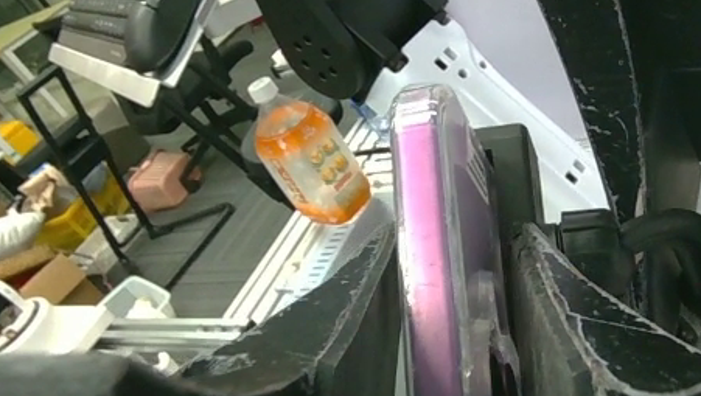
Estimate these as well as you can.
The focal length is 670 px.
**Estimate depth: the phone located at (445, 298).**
119 millimetres

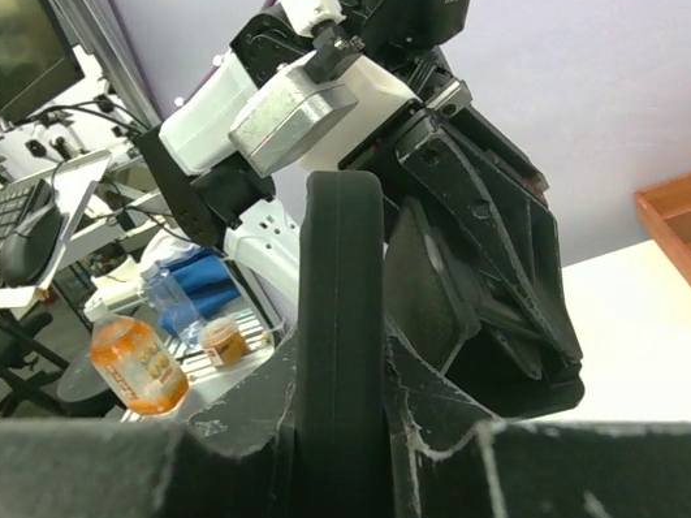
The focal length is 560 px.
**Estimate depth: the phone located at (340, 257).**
99 millimetres

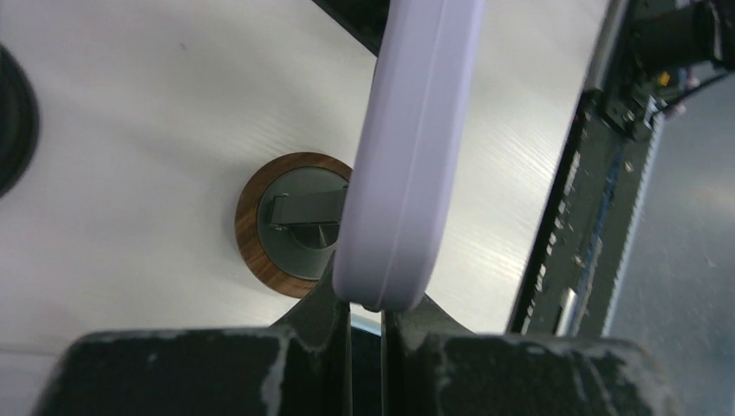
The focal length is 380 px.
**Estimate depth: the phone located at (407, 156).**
65 millimetres

